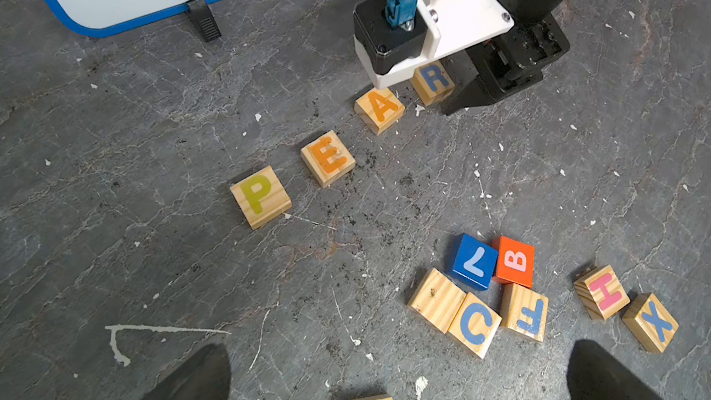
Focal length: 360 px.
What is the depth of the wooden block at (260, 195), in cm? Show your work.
Actual size ≈ 3.2 cm
Edges: (250, 176), (273, 218)
Apparent size = √((273 - 250)² + (218 - 176)²) = 48 px
Distance = focal length × actual size / apparent size = 360 × 3.2 / 48 = 24.0 cm
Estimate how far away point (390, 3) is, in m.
0.189
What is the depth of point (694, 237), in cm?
33.7
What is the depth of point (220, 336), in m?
0.224
